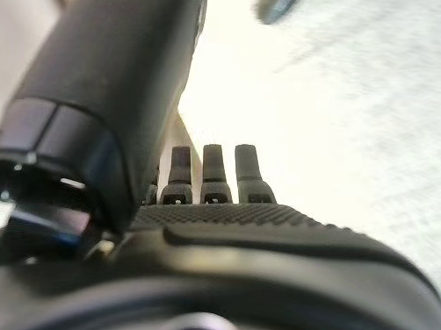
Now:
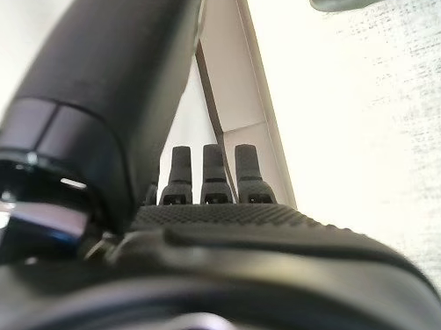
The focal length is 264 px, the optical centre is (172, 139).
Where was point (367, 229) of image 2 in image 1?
hidden
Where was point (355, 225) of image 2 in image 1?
hidden
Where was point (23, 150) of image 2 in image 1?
on the gripper
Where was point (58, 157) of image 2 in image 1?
on the gripper
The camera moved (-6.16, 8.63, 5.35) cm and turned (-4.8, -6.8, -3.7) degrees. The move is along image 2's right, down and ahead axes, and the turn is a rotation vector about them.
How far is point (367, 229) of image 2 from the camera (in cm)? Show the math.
Same point in image 1: hidden, so can't triangulate
Depth by eye ≈ 70.9 cm
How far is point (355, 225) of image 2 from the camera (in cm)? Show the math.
Same point in image 1: hidden, so can't triangulate
Depth by eye ≈ 72.0 cm
